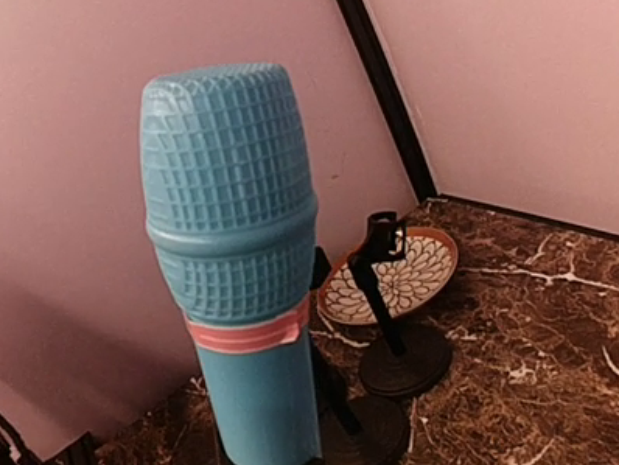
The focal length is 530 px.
- For this image, determine the depth of point 428,117. (in m)
- approximately 0.863 metres
- Along the viewing direction, how far away is point 456,248 in m?
- approximately 0.764 metres
- Say which is more distant from the camera: point 562,134 or point 462,108.
- point 462,108
- Tell me if point 56,25 is nearer to the camera than 0.3 metres. (Y/N)
- N
- Camera-to-point 34,215 range in m?
- approximately 0.667 metres
- Say the depth of point 618,442. (in m)
- approximately 0.393 metres
- Between point 456,248 and point 34,215, how far is it in m?
- approximately 0.602 metres
- dist point 56,25 to point 618,442 in m?
- approximately 0.806 metres
